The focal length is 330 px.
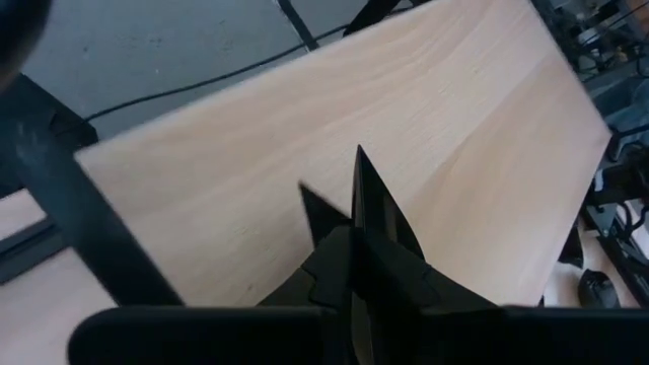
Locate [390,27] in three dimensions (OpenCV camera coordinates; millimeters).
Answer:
(37, -91, 189)

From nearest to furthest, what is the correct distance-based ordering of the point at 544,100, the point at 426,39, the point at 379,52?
the point at 379,52, the point at 426,39, the point at 544,100

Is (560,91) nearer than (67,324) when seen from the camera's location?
No

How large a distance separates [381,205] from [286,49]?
4.675 feet

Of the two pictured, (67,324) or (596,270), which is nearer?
(67,324)

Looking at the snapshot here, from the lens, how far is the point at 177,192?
111 mm

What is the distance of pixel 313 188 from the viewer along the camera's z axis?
0.138m

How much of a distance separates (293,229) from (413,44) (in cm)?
13.9

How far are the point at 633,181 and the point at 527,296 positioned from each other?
469 millimetres

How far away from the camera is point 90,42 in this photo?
102.5 cm

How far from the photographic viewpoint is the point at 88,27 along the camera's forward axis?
3.396 feet

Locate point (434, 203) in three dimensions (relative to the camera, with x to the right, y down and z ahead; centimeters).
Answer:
(5.7, 0.9, 17.3)

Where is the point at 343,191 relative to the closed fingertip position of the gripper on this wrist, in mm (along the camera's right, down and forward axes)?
(-3, -17, 36)

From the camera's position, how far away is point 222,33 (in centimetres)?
126.3

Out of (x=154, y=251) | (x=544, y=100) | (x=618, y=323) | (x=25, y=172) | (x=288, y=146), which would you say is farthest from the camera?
(x=544, y=100)

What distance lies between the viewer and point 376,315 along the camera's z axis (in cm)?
8.6

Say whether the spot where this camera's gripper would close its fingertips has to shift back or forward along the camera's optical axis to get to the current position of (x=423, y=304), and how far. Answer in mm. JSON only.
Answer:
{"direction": "back", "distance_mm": 51}

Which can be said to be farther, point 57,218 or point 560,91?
point 560,91

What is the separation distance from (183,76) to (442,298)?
126.5cm

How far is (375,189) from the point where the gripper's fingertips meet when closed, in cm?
1.9

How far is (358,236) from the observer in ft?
0.337

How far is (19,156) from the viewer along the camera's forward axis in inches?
3.02

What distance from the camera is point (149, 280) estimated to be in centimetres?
8.4

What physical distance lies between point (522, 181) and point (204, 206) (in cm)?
20.6

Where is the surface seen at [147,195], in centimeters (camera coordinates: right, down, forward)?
(-5.8, 0.3, 10.7)

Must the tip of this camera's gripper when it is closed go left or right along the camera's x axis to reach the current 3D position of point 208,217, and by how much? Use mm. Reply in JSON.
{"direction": "left", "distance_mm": 51}

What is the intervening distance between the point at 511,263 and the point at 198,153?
0.182m
